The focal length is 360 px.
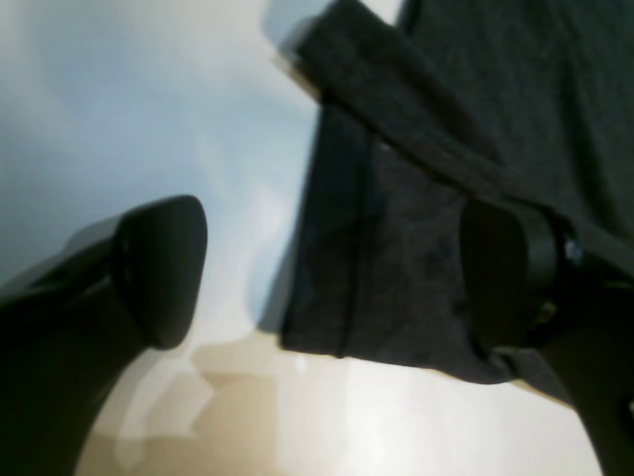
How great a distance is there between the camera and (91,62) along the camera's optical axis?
0.357 feet

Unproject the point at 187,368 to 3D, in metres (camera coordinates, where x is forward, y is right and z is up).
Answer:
(0.112, -0.039, -0.040)

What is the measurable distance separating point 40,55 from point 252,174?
0.215 feet

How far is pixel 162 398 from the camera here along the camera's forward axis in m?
0.11

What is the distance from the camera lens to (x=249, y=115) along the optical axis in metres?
0.13

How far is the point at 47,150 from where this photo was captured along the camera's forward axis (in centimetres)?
10.3

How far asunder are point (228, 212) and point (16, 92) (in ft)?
0.21

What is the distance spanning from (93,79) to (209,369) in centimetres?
9.3

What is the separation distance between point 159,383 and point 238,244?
0.155ft

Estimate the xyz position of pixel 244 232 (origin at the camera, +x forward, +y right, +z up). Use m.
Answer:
(0.122, -0.024, 0.002)

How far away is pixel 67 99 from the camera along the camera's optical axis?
10.6 centimetres

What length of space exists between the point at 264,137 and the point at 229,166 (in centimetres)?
1.6

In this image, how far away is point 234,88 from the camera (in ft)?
0.41

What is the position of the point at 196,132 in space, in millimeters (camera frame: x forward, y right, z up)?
(118, -38, 34)

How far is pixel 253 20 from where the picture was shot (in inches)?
5.04

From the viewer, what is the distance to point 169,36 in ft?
0.39

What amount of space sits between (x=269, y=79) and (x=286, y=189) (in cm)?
4.0

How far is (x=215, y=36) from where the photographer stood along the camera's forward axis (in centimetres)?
12.3
